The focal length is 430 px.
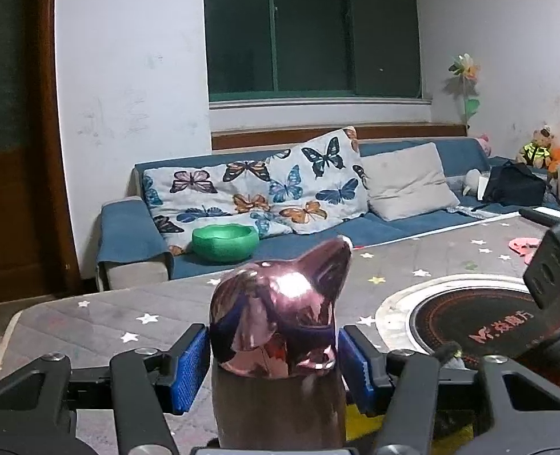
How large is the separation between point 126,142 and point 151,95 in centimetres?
28.7

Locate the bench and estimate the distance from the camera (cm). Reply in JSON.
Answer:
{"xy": [135, 308], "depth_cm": 57.6}

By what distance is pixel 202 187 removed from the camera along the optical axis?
2.04 m

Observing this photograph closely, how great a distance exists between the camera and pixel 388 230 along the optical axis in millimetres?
2099

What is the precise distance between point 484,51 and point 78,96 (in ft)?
9.48

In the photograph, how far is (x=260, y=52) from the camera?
2990 mm

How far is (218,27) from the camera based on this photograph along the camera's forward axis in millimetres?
2829

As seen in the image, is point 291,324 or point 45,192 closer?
point 291,324

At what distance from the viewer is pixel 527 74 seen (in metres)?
2.56

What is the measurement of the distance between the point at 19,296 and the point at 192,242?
1414 mm

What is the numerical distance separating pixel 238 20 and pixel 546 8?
2251mm

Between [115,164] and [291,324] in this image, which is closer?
[291,324]

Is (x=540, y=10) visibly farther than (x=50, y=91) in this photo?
Yes

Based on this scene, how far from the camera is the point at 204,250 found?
167.9cm

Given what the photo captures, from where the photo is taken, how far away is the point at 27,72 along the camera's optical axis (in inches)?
79.68

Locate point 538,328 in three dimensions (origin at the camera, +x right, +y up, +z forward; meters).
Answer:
(0.335, -0.130, 0.465)

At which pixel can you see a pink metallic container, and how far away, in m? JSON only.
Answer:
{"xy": [279, 378], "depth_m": 0.134}

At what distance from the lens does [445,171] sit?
274.9 cm

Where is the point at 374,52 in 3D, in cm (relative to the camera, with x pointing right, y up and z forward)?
(80.8, 148.6, 334.7)
